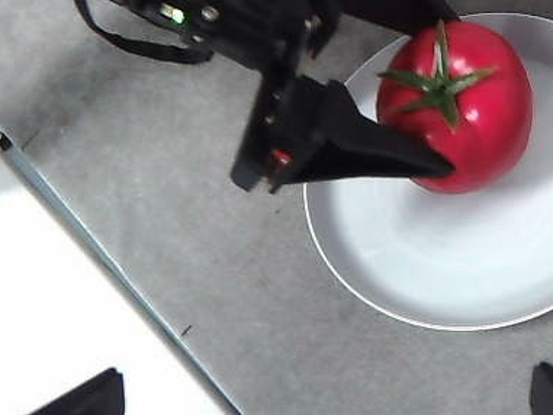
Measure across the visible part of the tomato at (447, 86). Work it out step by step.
Real span: about 7.8 cm
Edges: (417, 36), (501, 175)
Apparent span = sqrt((501 - 417)^2 + (175 - 36)^2) = 162 px
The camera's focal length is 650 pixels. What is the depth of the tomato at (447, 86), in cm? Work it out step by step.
Depth = focal length * real span / apparent span = 650 * 7.8 / 162 = 31.3 cm
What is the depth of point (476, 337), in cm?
33.6
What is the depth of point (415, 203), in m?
0.370
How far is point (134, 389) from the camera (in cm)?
40.1
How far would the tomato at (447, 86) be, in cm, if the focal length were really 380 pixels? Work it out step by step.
Depth = focal length * real span / apparent span = 380 * 7.8 / 162 = 18.3 cm
